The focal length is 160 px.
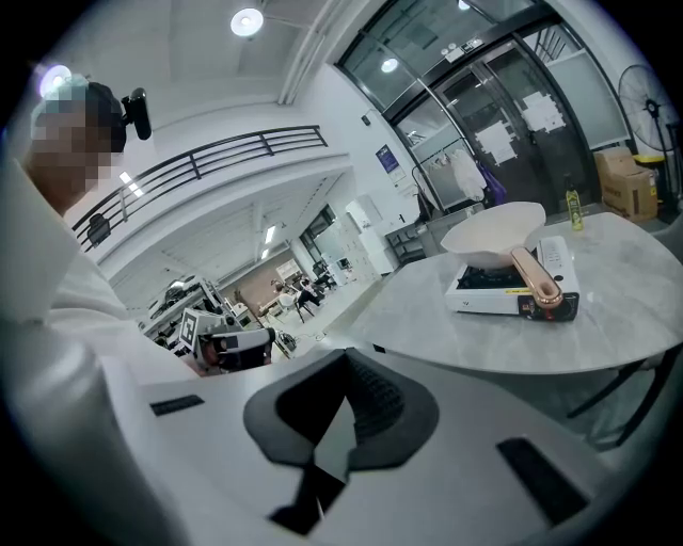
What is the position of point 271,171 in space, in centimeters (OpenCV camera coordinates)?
(-122.4, -168.0, 227.4)

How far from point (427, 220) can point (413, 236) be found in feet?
1.689

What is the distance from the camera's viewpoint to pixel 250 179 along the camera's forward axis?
2.094m

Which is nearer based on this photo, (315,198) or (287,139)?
(287,139)

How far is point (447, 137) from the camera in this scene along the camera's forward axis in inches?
71.83

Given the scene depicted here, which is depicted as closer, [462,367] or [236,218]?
[462,367]

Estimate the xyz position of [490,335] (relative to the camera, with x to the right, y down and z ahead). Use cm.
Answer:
(33.5, 14.6, 28.3)

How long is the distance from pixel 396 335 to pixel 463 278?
0.885ft

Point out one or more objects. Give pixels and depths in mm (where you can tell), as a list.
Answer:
- pan (493, 238): 408 mm
- stove (502, 291)

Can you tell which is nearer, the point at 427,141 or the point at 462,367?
the point at 462,367

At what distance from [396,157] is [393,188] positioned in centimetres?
55.6

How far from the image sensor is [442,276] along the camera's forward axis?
63.9 centimetres

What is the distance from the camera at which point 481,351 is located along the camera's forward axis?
0.268 metres

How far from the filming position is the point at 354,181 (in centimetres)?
322.5

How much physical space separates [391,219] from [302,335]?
318.7 cm

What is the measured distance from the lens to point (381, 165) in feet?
8.554

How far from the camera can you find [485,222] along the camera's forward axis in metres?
0.424

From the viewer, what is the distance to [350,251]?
401.2 cm
